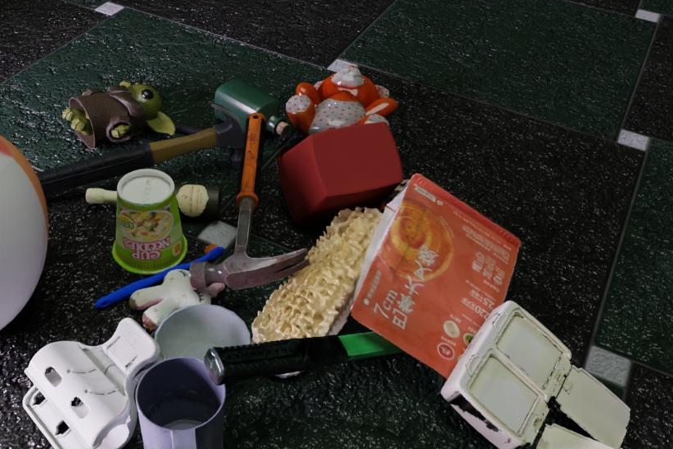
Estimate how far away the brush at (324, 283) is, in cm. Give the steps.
Edges: (377, 208), (267, 341)
Physical span parallel to the image plane ≈ 20.8 cm
Span in the image = √((377 − 267)² + (341 − 208)²) = 173 px
Focal length ≈ 760 px
Distance from the camera = focal length × physical span / span in the image = 760 × 20.8 / 173 = 91.4 cm
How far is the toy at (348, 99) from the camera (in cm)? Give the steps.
Edges: (285, 109), (388, 91)
Physical span parallel to the image plane ≈ 16.5 cm
Span in the image = √((388 − 285)² + (109 − 91)²) = 105 px
Distance from the camera = focal length × physical span / span in the image = 760 × 16.5 / 105 = 119.4 cm
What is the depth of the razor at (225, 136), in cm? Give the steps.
Edges: (176, 124), (243, 149)
Physical span parallel to the image plane ≈ 11.3 cm
Span in the image = √((243 − 176)² + (149 − 124)²) = 72 px
Distance from the camera = focal length × physical span / span in the image = 760 × 11.3 / 72 = 119.3 cm
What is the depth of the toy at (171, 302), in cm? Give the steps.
Edges: (142, 322), (224, 284)
Physical span parallel to the image plane ≈ 10.9 cm
Span in the image = √((224 − 142)² + (322 − 284)²) = 90 px
Distance from the camera = focal length × physical span / span in the image = 760 × 10.9 / 90 = 92.0 cm
